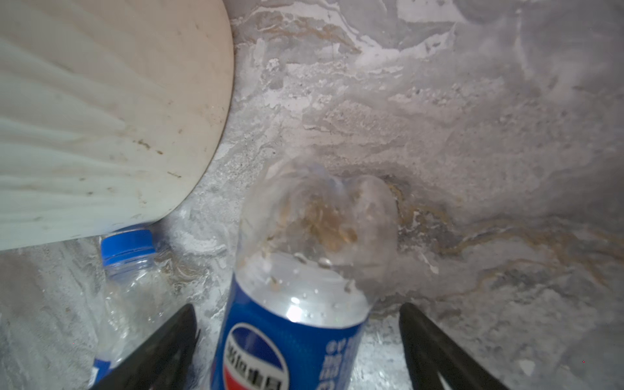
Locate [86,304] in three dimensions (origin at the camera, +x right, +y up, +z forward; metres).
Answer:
(-0.197, -0.099, 0.204)

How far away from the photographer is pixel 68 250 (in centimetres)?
22.1

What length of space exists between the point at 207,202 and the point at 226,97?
6.9cm

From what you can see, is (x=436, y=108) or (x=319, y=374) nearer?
(x=319, y=374)

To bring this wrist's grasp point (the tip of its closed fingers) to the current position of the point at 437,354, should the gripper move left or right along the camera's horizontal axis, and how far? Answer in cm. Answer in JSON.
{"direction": "right", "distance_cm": 4.5}

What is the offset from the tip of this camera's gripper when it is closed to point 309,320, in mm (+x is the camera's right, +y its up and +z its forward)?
(5, 13, -27)

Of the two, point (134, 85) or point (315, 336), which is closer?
point (315, 336)

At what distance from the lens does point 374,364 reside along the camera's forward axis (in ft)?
0.362

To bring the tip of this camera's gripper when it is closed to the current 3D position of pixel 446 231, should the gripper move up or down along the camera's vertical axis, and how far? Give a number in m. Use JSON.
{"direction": "up", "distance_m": 0.033}

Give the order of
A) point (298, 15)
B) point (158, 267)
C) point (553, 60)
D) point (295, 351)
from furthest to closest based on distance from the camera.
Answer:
1. point (158, 267)
2. point (298, 15)
3. point (553, 60)
4. point (295, 351)

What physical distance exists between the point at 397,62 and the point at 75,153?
15.3 cm

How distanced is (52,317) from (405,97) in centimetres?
36.9

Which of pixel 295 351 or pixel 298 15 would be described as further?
pixel 298 15

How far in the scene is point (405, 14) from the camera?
0.377ft

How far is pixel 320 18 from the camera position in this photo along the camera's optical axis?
5.23 inches

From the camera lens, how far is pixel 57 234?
0.382 feet

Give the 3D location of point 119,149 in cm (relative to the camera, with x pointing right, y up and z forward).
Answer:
(-8.1, 1.8, 9.9)

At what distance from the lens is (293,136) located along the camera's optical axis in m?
0.135

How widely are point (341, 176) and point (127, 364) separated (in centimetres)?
11.0

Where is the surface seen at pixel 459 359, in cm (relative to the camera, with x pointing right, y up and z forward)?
(4.7, -4.5, 6.2)

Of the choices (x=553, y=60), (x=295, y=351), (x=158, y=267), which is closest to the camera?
(x=295, y=351)

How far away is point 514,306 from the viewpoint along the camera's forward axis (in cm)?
9.2

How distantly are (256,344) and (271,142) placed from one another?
103 mm

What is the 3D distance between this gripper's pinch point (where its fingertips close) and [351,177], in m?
0.071

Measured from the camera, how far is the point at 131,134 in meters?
0.100

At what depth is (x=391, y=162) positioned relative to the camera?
0.113 metres

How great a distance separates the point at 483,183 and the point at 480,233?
2.1 centimetres
